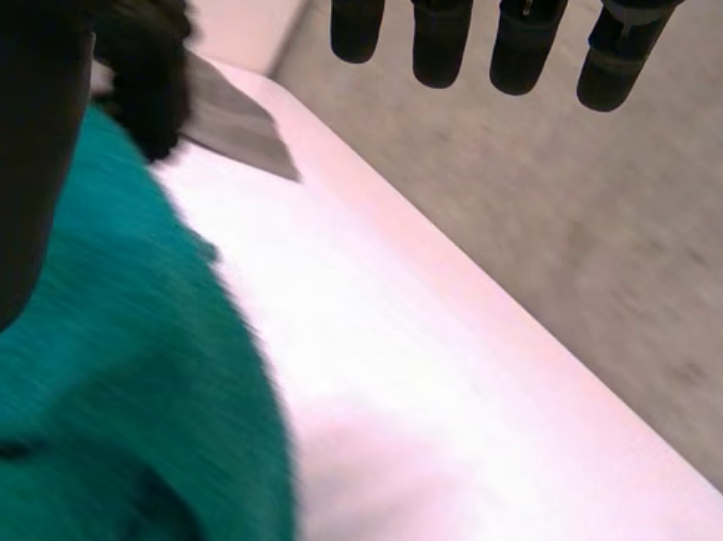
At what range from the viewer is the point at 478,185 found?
787 millimetres

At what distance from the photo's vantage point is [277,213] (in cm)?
55.4

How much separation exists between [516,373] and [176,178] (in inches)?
14.26

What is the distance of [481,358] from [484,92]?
1.307 feet

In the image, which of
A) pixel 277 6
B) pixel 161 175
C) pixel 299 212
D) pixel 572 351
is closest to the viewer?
pixel 161 175

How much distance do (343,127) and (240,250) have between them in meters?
0.523

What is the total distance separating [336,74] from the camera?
3.105 ft

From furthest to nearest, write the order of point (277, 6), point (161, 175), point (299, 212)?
point (277, 6) → point (299, 212) → point (161, 175)

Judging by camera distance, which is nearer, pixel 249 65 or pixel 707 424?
pixel 707 424

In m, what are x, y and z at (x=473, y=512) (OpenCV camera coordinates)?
(0.069, 0.149, 0.358)

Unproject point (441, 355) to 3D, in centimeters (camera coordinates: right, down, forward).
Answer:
(6.8, 7.3, 50.3)

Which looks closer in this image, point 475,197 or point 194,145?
point 194,145

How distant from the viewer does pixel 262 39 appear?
37.39 inches

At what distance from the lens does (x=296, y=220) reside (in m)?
0.565

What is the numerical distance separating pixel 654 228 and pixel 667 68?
172 millimetres

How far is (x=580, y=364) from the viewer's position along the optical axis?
0.688 m

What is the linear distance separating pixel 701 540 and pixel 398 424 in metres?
0.307

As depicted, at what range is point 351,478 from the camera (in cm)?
32.6

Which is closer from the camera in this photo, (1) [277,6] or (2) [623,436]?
(2) [623,436]

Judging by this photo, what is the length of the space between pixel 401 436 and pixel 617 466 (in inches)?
9.91

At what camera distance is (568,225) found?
0.711 m

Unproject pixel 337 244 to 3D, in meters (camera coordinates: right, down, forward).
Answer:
(-0.024, -0.025, 0.576)

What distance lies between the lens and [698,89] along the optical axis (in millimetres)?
628
